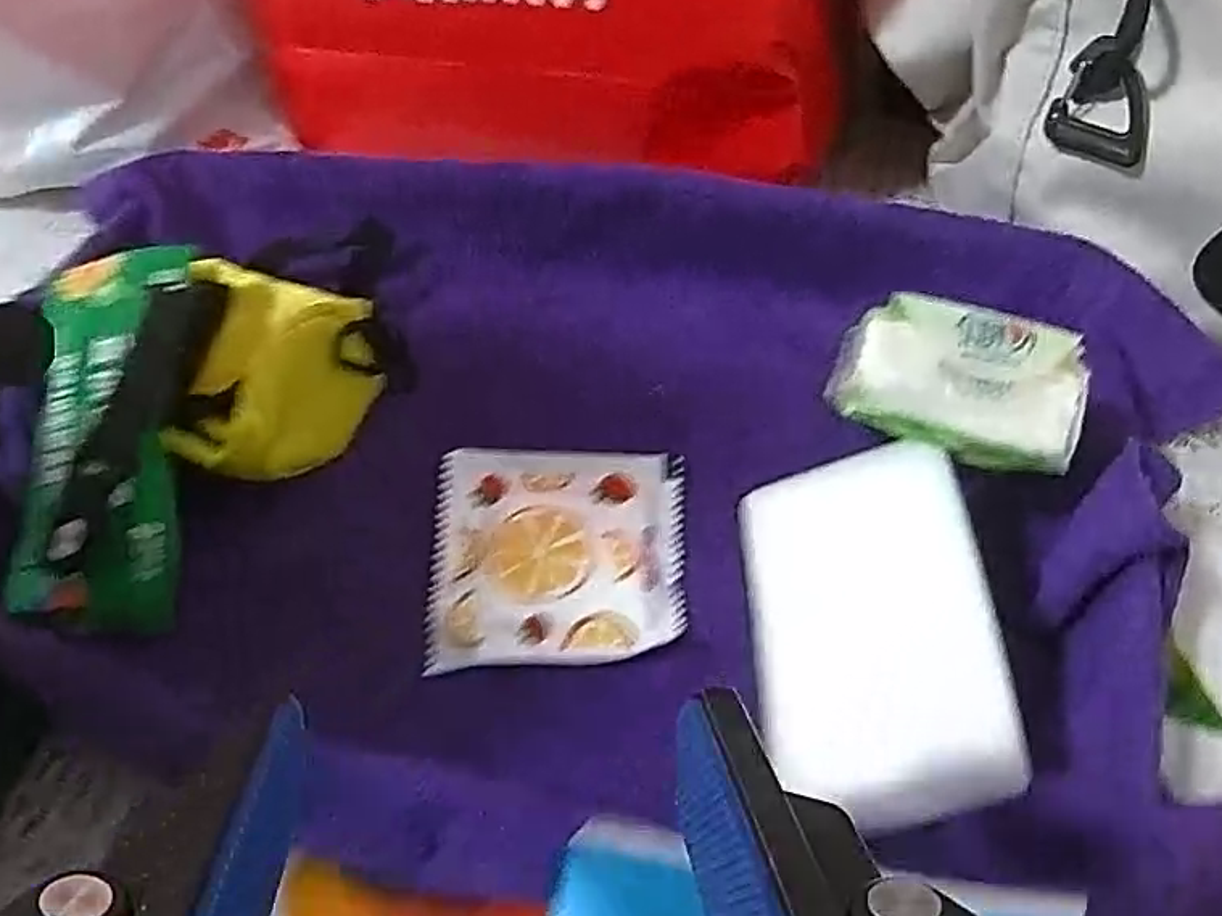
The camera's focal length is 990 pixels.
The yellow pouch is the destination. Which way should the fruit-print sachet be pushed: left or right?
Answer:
Left
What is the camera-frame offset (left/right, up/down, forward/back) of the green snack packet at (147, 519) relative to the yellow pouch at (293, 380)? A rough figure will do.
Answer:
Left by 4 cm / down by 4 cm / back by 1 cm
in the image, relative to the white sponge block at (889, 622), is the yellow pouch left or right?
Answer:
Left
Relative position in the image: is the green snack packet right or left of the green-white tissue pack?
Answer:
Left
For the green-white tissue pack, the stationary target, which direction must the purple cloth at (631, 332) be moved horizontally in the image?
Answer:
Right
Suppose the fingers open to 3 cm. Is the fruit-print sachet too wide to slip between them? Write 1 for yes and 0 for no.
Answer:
1
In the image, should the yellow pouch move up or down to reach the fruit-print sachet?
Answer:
Down
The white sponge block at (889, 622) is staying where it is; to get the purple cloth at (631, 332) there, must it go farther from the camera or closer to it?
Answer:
Closer
